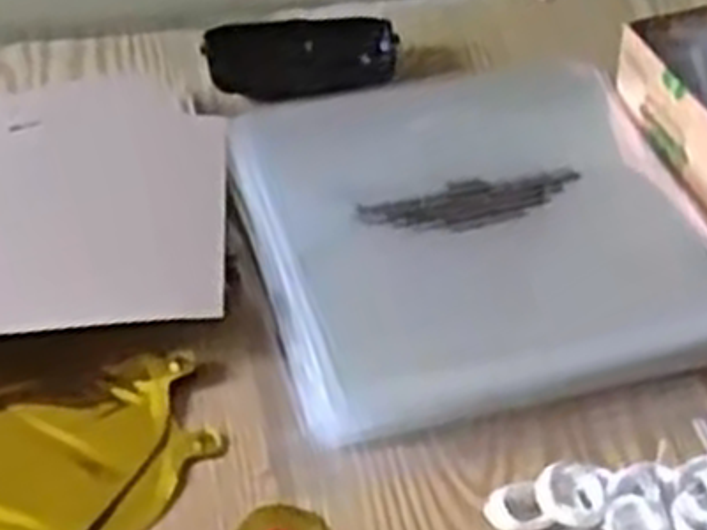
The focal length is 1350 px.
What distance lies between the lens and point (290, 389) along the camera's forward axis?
61.8cm

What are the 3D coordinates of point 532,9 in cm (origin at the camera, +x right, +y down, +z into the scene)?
(11.9, -17.0, 89.2)

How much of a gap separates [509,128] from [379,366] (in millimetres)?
184

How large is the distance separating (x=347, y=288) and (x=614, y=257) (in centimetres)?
13.1

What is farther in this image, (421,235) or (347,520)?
(421,235)

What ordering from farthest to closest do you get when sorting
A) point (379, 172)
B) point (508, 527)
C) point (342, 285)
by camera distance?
point (379, 172), point (342, 285), point (508, 527)

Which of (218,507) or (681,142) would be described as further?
(681,142)

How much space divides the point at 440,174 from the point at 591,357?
143 millimetres

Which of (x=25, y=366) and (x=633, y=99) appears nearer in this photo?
(x=25, y=366)

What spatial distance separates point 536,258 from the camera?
64.3cm

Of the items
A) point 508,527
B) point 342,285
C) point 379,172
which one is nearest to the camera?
point 508,527

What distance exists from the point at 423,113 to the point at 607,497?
0.266 meters

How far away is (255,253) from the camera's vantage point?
2.184ft

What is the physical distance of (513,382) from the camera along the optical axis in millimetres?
606

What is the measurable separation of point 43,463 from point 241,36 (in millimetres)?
327

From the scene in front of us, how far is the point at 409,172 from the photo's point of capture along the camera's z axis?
27.56 inches

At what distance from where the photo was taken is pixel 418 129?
0.726 metres

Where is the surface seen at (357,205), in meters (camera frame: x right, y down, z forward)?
(0.002, -0.030, 0.679)

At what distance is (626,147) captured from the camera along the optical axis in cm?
71.6

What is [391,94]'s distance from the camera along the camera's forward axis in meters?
0.754

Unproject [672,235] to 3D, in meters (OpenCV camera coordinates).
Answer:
(0.158, -0.014, 0.661)

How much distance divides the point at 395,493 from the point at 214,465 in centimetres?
7.9

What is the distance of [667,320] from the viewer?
61.3cm
